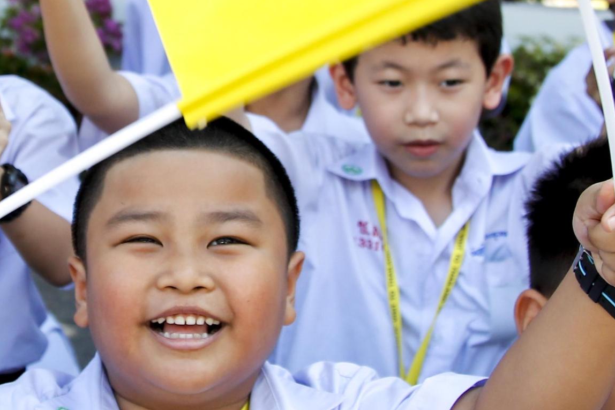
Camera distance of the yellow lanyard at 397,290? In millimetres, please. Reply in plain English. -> About 1516 mm from the camera.
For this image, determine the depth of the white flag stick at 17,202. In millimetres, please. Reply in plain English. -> Its depth is about 1000 mm.
